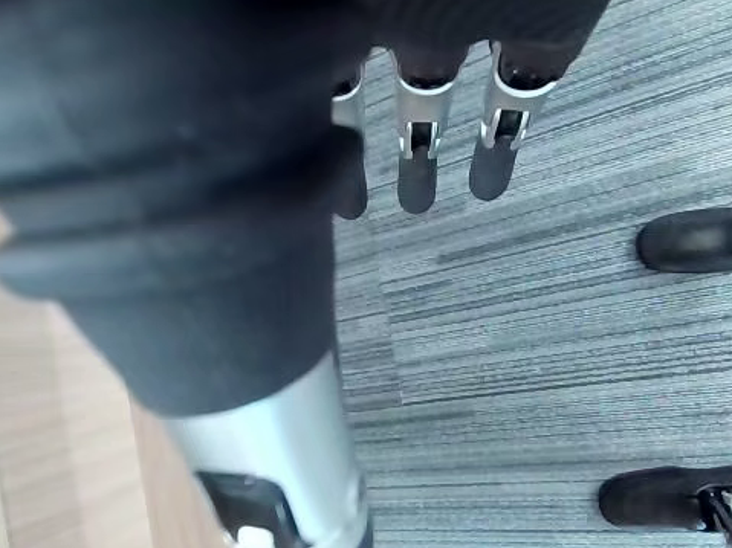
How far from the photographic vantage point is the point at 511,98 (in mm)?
147

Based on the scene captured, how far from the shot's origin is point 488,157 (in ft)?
0.60

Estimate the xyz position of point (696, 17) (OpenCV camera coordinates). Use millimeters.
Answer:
(356, -276, 522)

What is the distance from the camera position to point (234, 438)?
6.1 centimetres

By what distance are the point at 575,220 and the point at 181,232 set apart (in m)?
0.58

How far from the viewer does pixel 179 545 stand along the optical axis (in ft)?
2.30

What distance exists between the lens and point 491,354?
597mm

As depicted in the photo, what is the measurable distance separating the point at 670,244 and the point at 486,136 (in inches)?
17.06

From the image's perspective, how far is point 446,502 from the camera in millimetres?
613

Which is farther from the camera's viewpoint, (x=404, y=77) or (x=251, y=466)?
(x=404, y=77)

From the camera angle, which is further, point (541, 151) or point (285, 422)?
point (541, 151)

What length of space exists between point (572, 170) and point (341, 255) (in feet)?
1.06

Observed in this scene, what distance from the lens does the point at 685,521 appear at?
1.555ft

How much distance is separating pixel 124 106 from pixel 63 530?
2.614 ft

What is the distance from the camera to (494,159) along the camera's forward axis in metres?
0.18

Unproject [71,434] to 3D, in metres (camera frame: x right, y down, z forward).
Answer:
(-0.435, 0.237, 0.664)

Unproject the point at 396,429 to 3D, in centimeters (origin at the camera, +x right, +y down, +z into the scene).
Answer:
(4.3, 22.4, 64.6)

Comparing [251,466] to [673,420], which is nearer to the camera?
[251,466]

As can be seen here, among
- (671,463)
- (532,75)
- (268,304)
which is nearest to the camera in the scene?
(268,304)

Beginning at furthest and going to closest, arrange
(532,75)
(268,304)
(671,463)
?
(671,463), (532,75), (268,304)

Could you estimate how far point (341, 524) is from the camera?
0.242 feet

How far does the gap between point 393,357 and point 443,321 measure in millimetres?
91

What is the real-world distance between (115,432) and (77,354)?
5.45 inches
